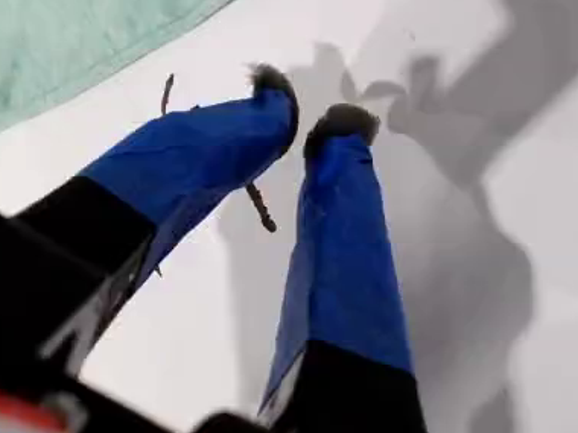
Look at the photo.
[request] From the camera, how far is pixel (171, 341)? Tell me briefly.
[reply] The camera sees pixel (171, 341) at a depth of 24.7cm.
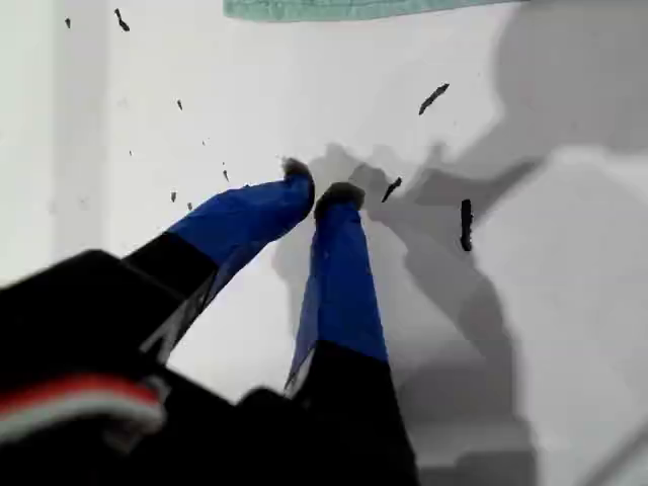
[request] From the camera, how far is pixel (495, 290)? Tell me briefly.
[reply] The camera sees pixel (495, 290) at a depth of 16.5cm.
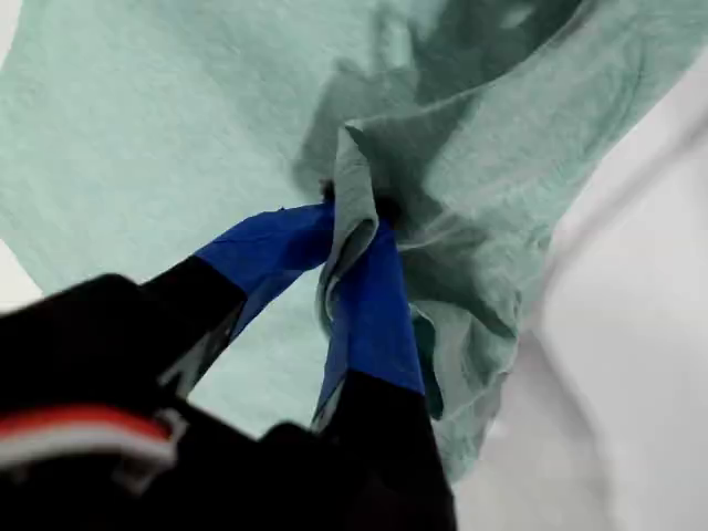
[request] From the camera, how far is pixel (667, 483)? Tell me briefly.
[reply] The camera sees pixel (667, 483) at a depth of 22.2cm.
